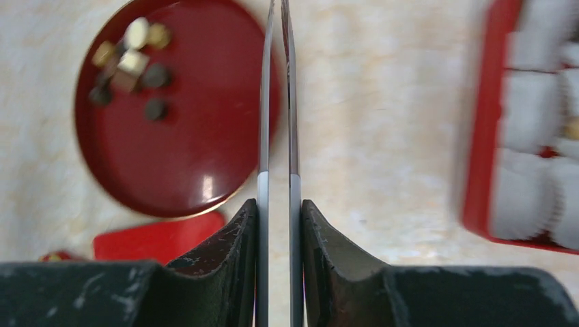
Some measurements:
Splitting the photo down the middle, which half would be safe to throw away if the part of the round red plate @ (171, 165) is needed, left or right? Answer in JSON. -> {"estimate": "right"}
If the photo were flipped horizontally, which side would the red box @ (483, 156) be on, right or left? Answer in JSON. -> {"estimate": "left"}
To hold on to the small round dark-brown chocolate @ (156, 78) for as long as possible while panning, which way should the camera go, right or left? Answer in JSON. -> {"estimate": "left"}
